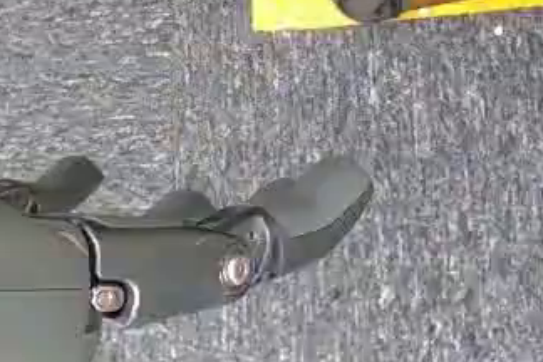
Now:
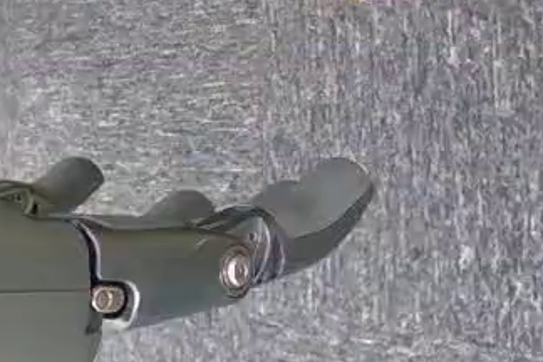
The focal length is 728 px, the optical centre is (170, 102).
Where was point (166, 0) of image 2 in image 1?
[70, 28]
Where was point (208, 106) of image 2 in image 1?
[115, 140]
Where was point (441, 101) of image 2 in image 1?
[362, 141]
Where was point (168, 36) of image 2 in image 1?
[71, 65]
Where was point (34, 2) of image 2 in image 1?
out of view
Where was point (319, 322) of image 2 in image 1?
out of view
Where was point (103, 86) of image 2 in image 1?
out of view
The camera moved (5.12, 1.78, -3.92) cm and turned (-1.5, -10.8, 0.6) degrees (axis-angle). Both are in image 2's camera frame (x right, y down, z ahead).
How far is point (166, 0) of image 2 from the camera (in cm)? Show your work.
Match in image 1: (70, 28)
Lens distortion: small
Corrected for the turn = (70, 28) rotated by (1.5, 10.8, -0.6) degrees = (207, 10)
Parallax in x = 207 - 166 = 41 px
Pixels from centre = 207 - 170 = 37 px
Depth = (focal length × move right - pixels from centre × move ahead) / parallax = (728 × 5.12 - 37 × (-3.92)) / 41 = (3727.36 - (-145.04)) / 41 = 3872.4 / 41 = 94.4 cm
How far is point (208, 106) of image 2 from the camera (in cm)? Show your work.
Match in image 1: (115, 140)
Lens distortion: small
Corrected for the turn = (115, 140) rotated by (1.5, 10.8, -0.6) degrees = (253, 121)
Parallax in x = 253 - 208 = 45 px
Pixels from centre = 253 - 170 = 83 px
Depth = (focal length × move right - pixels from centre × move ahead) / parallax = (728 × 5.12 - 83 × (-3.92)) / 45 = (3727.36 - (-325.36)) / 45 = 4052.72 / 45 = 90.1 cm
